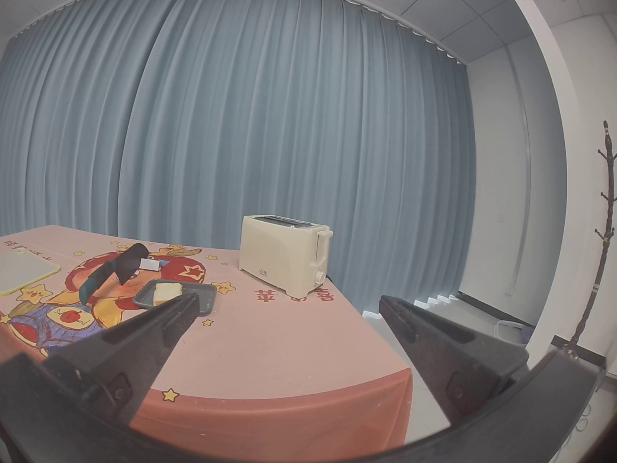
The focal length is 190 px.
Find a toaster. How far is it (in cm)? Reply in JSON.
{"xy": [284, 251], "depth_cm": 42.7}
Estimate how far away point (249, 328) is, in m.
0.293
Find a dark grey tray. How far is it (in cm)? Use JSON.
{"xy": [205, 291], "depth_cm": 38.1}
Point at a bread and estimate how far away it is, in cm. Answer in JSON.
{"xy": [166, 291], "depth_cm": 31.5}
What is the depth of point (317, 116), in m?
1.224
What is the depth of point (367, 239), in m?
1.366
